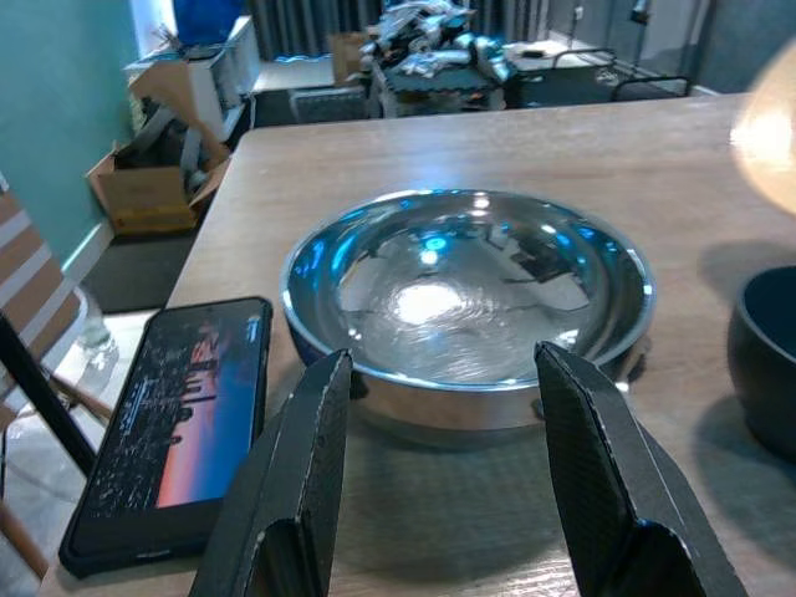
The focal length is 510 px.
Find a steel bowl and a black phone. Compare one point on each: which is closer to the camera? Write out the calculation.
Steel bowl: at (467, 291), depth ≈ 29.7 cm
Black phone: at (173, 418), depth ≈ 25.6 cm
Depths: 25.6 < 29.7
Answer: black phone
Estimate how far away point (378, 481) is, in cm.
23.6
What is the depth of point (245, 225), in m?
0.443
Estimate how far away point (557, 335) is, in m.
0.266
